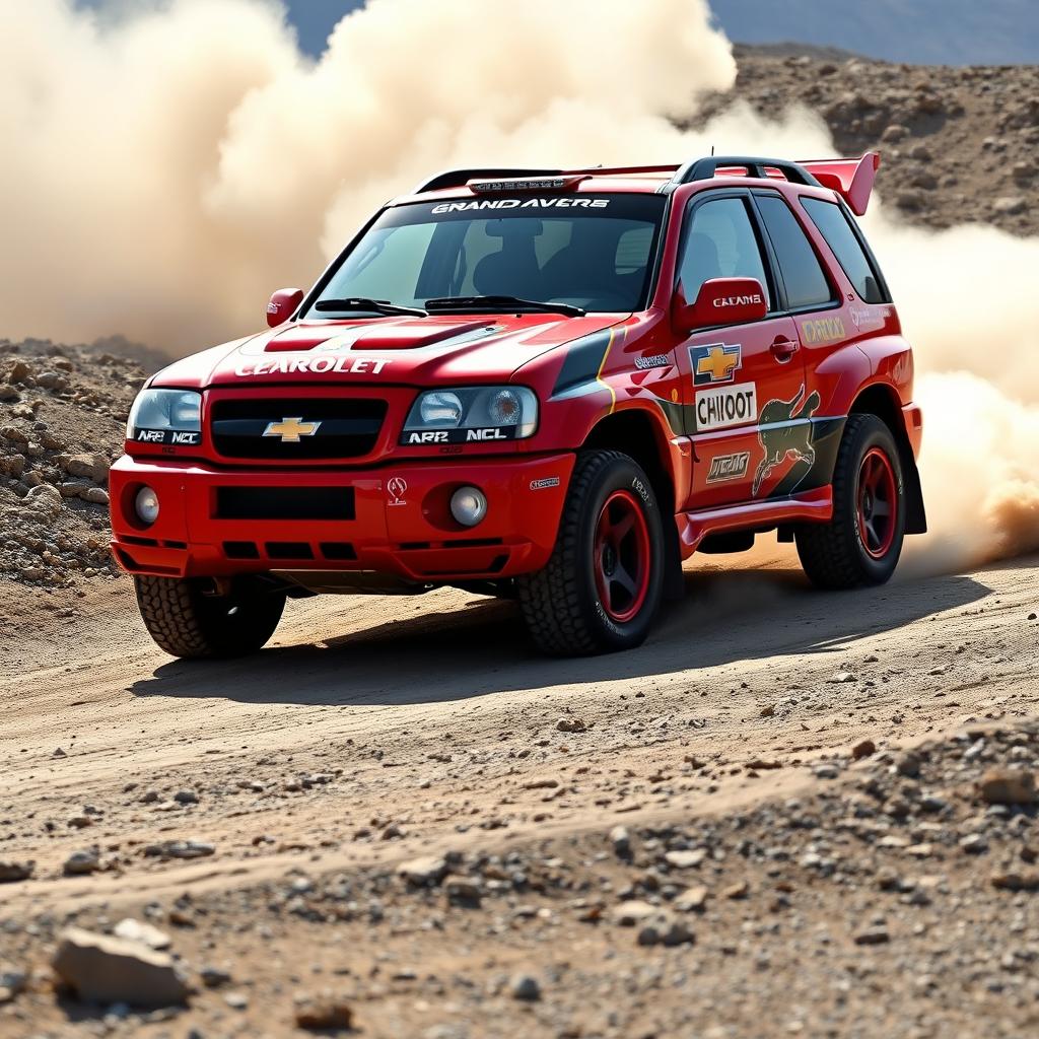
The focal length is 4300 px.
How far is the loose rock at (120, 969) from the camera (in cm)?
795.7
